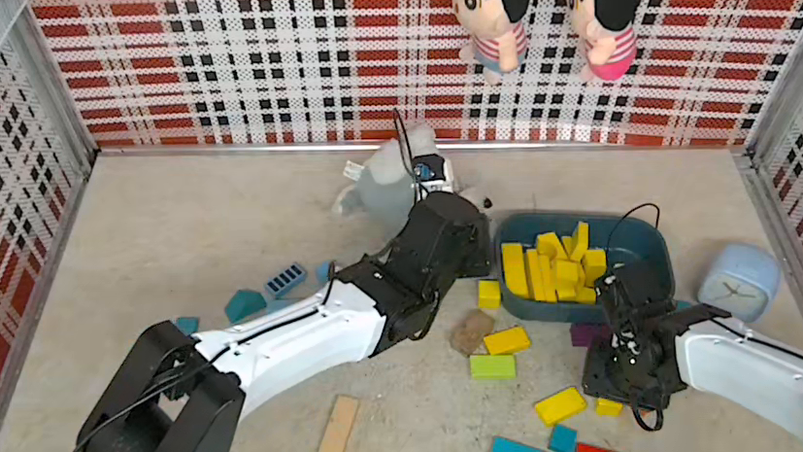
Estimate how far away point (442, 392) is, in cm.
95.2
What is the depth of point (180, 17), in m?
1.079
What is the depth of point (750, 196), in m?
1.191
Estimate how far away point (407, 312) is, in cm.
66.5
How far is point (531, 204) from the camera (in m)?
1.166
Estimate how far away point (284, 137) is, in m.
1.277
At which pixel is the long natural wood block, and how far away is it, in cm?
(332, 451), 89.2 cm
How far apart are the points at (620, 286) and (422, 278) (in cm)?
23.2
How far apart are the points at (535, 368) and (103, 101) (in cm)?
81.9
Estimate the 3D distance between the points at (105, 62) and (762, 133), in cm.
110.6
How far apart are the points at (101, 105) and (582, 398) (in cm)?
89.5
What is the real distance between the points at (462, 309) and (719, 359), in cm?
46.1
